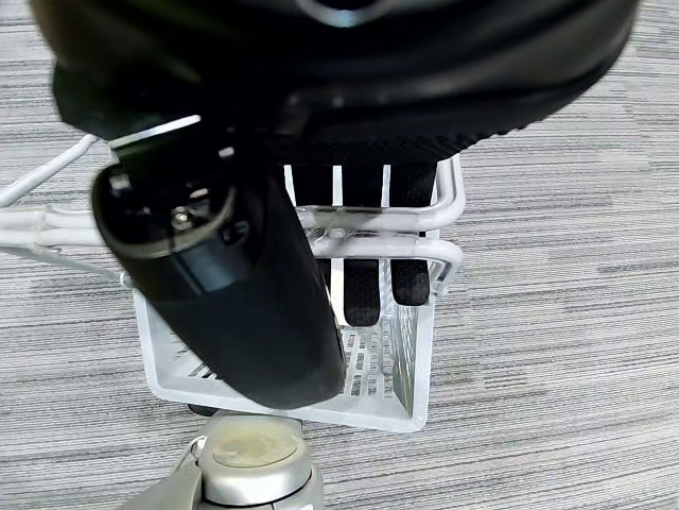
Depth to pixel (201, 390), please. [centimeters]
It's about 29.2 cm away.
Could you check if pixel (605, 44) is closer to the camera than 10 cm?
yes
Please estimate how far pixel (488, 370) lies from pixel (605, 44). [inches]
roughly 25.3 in
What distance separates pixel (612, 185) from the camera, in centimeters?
About 71.4 cm from the camera.
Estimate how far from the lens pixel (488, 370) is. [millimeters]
Looks like 599 mm.
